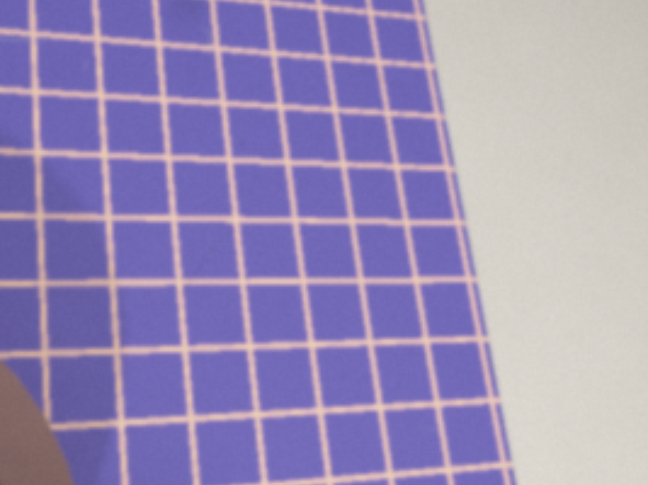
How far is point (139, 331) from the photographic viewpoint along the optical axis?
0.614 feet

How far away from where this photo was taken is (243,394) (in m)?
0.192

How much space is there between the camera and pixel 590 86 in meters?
1.512

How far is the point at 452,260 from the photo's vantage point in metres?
0.227

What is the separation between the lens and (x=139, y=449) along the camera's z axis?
7.06 inches

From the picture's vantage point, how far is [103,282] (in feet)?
0.614
